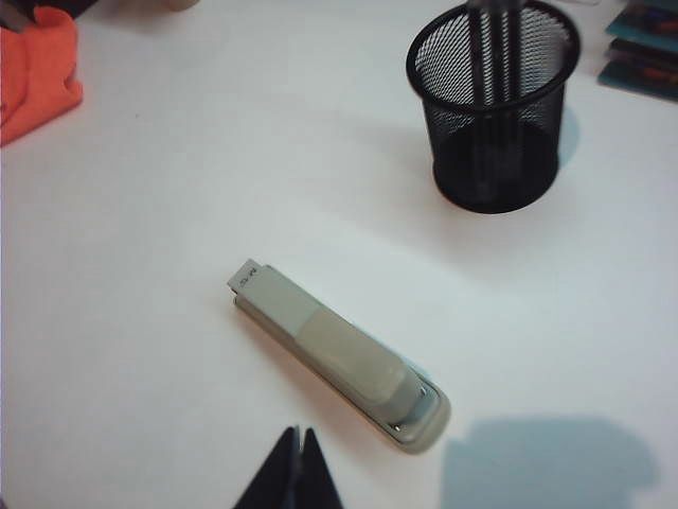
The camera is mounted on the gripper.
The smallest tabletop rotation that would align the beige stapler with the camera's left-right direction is 41°.
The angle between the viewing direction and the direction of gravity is 35°.
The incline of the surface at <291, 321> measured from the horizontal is 13°.
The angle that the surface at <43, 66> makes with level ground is 8°.
